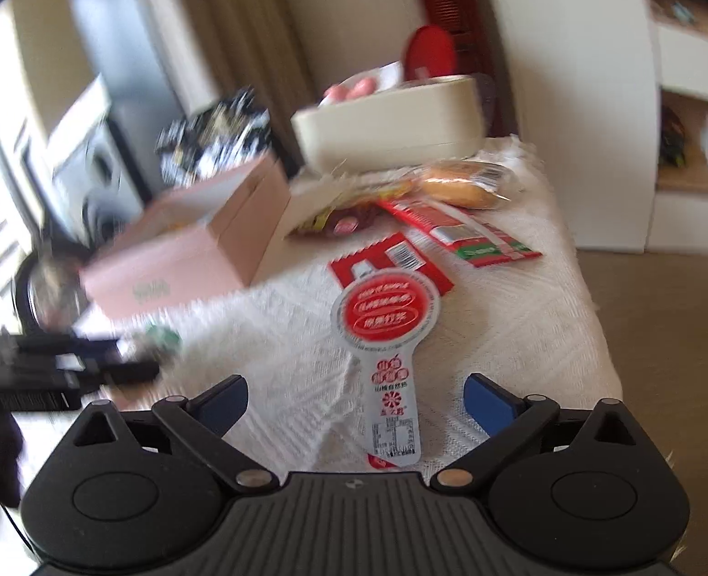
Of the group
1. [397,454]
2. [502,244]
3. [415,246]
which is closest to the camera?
[397,454]

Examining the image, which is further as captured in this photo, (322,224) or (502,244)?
(322,224)

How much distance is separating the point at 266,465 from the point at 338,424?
4.0 centimetres

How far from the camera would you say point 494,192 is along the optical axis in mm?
223

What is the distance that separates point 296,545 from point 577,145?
103.0 centimetres

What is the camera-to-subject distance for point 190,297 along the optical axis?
0.926 feet

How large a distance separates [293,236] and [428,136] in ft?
0.637

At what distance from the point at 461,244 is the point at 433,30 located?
22.52 inches

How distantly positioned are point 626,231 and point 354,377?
1.095m

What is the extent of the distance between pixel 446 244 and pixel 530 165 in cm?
20.1

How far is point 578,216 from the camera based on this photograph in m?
0.868

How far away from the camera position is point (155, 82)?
519 millimetres

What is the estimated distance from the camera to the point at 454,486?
0.052 meters

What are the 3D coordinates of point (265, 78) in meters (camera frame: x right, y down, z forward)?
(-0.182, -0.433, 0.592)

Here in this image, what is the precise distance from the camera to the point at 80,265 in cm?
102.2

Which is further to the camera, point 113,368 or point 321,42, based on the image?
point 321,42

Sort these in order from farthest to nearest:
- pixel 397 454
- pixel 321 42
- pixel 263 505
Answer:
1. pixel 321 42
2. pixel 397 454
3. pixel 263 505

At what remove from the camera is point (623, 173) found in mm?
712

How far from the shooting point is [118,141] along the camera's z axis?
0.694 metres

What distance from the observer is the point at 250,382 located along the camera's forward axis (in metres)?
0.191

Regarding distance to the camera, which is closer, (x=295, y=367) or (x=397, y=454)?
(x=397, y=454)

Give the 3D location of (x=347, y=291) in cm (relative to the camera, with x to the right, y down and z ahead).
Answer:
(-0.4, 0.2, 20.1)

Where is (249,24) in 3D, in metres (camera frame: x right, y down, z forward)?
(-0.216, -0.550, 0.527)
